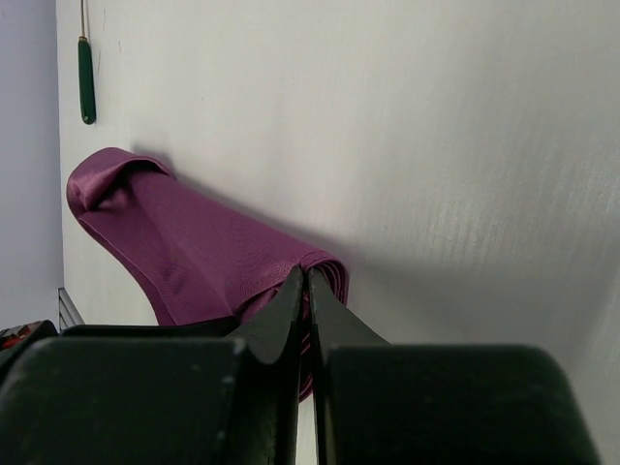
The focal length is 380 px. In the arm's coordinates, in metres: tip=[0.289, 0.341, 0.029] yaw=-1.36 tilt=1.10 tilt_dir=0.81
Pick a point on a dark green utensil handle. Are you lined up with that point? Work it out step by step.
Dark green utensil handle: at (87, 68)
Going straight down, the gripper lands at: (335, 272)
Gap right in the image ≈ -0.312 m
Gap up in the image ≈ 0.164 m
Image right, in the arm's axes = (cos(yaw), sin(yaw)) = (cos(-1.36), sin(-1.36)) = (0.209, -0.978)
Image up, in the arm's axes = (-sin(yaw), cos(yaw)) = (0.978, 0.209)
Move = gap right * image right + gap up * image up = -0.312 * (0.209, -0.978) + 0.164 * (0.978, 0.209) = (0.095, 0.339) m
Target = tip + move = (0.289, 0.341) + (0.095, 0.339) = (0.384, 0.680) m
Length of the move = sqrt(0.095^2 + 0.339^2) = 0.352 m
Lined up (within 0.02 m)? 0.352 >= 0.02, so no
